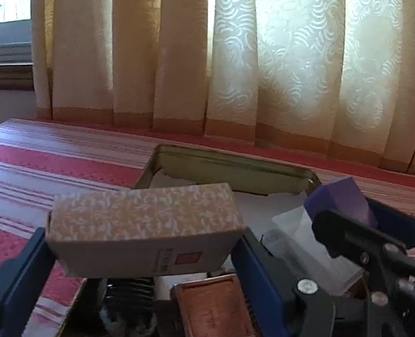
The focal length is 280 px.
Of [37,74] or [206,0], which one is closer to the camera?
[206,0]

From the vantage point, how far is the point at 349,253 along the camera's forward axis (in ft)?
0.372

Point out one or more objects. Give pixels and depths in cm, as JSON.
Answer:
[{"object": "copper-coloured box", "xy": [216, 333], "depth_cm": 13.5}, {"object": "purple block", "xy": [342, 199], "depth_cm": 14.1}, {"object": "long beige patterned box", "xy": [146, 229], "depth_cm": 9.8}, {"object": "shallow gold metal tray", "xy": [222, 162], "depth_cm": 32.8}]

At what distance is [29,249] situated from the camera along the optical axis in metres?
0.081

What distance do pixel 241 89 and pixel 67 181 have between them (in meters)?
0.308

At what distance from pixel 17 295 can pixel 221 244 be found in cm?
8.0

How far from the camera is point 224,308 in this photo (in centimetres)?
14.8

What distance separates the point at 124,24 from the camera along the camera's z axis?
1.270 feet

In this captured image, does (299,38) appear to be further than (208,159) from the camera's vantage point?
Yes

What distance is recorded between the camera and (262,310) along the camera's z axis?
3.36 inches

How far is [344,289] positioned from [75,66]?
1.619 ft

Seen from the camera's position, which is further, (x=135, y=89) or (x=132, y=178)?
(x=135, y=89)

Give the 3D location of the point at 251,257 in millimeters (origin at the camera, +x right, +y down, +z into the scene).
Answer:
(18, 33, 99)

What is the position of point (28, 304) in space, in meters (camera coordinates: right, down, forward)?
(-0.057, 0.048, 0.070)

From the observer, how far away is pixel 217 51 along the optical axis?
1.364 ft

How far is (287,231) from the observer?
196 millimetres

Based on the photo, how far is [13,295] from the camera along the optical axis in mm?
61

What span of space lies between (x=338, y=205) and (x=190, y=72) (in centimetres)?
36.3
